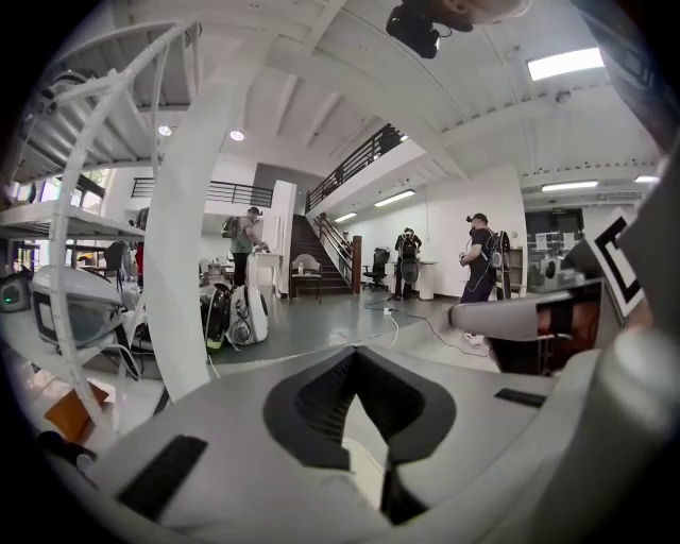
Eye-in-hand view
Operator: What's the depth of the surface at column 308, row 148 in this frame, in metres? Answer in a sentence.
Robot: Looking through the camera, the surface at column 308, row 148 is about 5.423 m away.
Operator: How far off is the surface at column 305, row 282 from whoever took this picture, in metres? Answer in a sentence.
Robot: In this image, the depth of the surface at column 305, row 282 is roughly 2.750 m.
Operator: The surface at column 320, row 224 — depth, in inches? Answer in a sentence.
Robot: The surface at column 320, row 224 lies at roughly 185.5 in from the camera.
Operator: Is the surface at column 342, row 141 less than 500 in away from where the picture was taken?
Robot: yes
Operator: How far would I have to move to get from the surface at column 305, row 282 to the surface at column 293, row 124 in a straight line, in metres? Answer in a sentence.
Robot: The segment joining the surface at column 305, row 282 and the surface at column 293, row 124 has a length of 5.415 m.
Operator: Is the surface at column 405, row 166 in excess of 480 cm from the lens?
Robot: no
